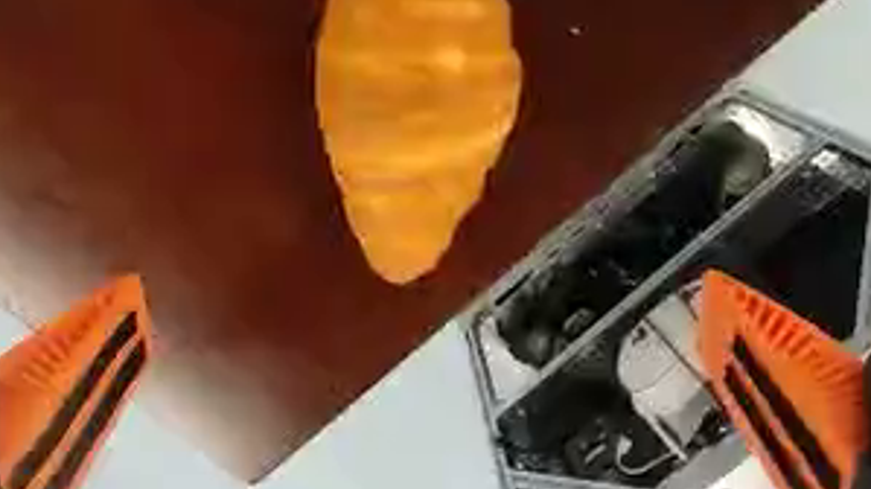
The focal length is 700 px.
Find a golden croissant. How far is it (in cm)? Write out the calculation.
Location: (418, 65)
Opposite edges: (316, 66), (519, 66)
Span in the image = 519 - 316 = 203 px
Physical span ≈ 6.6 cm
Distance = focal length · physical span / span in the image = 700 · 6.6 / 203 = 22.8 cm
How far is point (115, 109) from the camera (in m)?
0.25
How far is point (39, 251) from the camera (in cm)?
26.8
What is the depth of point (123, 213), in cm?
26.6
